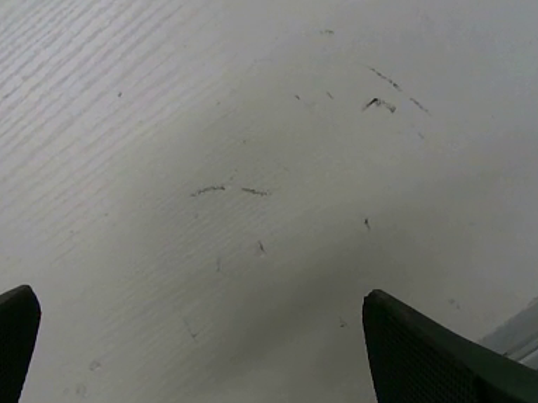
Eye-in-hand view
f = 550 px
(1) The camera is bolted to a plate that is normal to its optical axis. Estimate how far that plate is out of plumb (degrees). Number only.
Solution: 81
